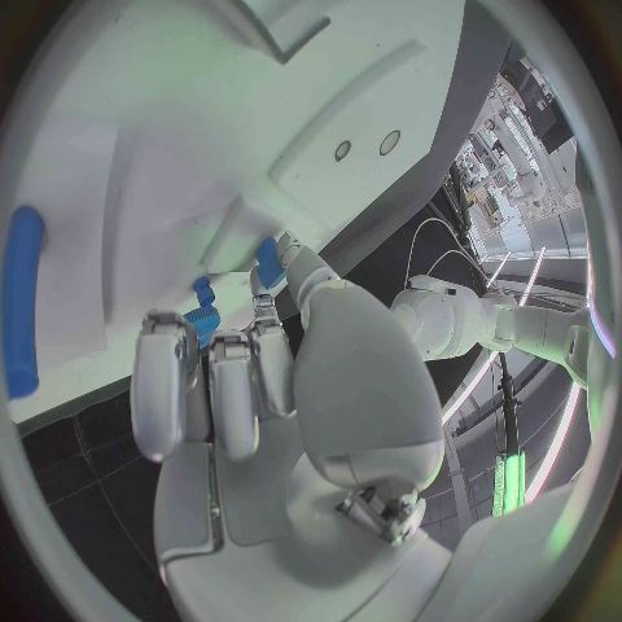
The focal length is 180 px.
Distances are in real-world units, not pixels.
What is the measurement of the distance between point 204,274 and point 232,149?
82 mm

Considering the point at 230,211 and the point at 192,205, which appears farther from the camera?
the point at 230,211

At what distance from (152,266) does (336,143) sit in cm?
11.9

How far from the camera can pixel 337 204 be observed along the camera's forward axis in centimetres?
14.5

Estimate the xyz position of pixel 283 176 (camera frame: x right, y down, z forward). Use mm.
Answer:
(-12, -59, 85)

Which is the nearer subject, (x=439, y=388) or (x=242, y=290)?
(x=242, y=290)

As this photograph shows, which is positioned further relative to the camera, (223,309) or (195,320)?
(223,309)

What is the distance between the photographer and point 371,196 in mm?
176

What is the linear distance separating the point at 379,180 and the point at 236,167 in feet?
0.49

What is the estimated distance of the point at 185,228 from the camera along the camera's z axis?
76 mm

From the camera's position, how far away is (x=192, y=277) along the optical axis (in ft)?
0.37

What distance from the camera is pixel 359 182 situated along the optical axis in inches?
5.28

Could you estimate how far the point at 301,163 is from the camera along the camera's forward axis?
0.08 m

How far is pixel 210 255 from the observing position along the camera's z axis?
10.3 cm

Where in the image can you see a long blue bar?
(20, 299)

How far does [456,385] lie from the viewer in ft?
3.23

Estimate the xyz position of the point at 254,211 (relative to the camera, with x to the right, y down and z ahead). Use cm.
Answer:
(-3.1, -4.8, 9.6)

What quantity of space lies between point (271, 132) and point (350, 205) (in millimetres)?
119
